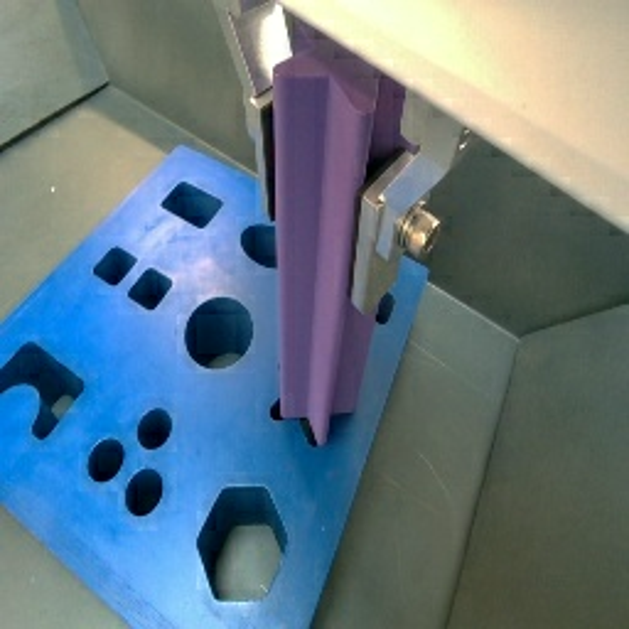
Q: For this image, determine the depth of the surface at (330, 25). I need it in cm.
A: 8.7 centimetres
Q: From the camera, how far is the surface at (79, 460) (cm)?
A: 19.9 centimetres
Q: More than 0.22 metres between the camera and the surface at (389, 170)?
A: no
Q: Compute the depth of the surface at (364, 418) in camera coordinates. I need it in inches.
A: 8.7 inches
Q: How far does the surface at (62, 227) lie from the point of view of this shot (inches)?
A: 13.8 inches
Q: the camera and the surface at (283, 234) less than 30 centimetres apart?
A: yes
